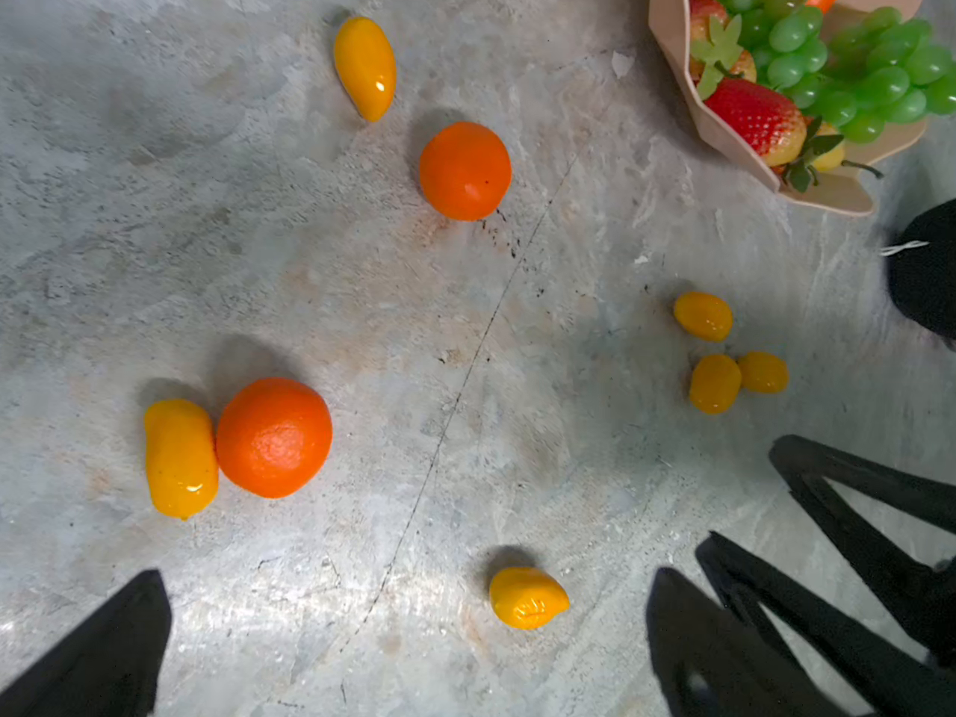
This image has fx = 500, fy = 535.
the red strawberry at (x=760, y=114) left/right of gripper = Right
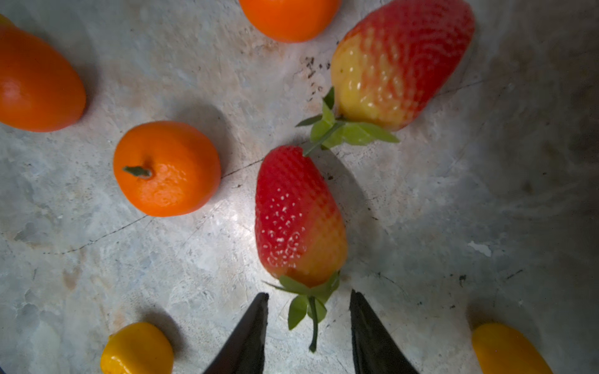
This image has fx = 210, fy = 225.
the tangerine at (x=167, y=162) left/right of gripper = Left
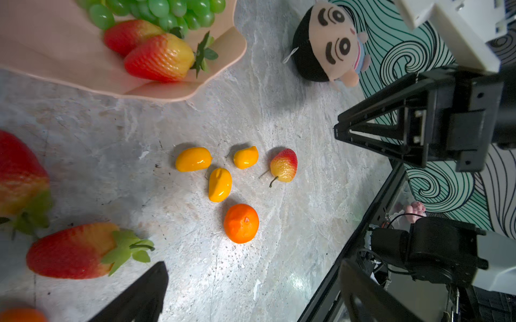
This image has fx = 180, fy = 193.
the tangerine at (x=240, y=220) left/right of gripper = Left
